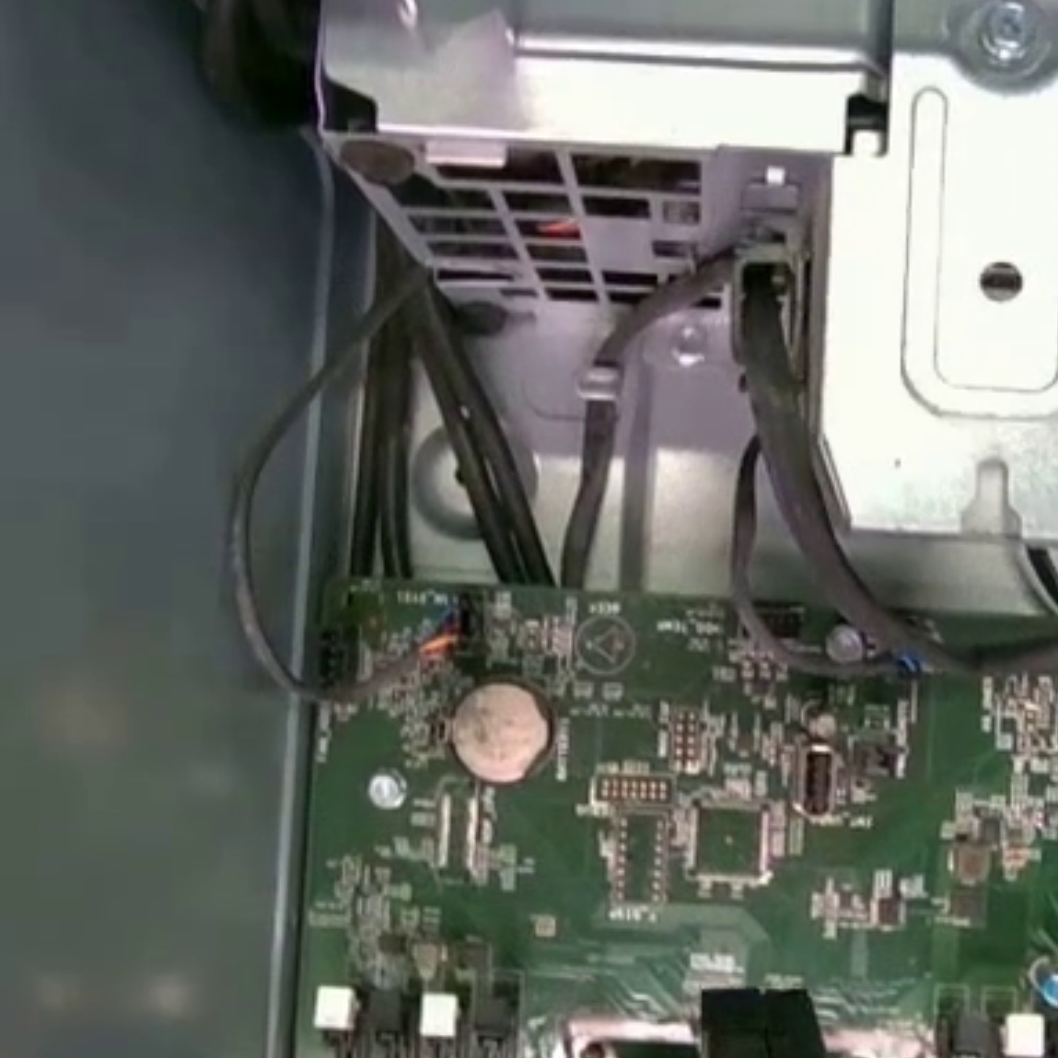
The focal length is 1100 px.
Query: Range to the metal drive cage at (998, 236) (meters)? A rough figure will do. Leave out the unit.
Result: 0.15
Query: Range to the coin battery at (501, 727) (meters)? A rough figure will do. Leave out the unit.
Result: 0.22
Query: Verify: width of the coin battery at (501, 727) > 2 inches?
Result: nope
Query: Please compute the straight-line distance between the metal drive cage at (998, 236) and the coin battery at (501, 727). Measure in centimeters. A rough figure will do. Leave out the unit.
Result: 13
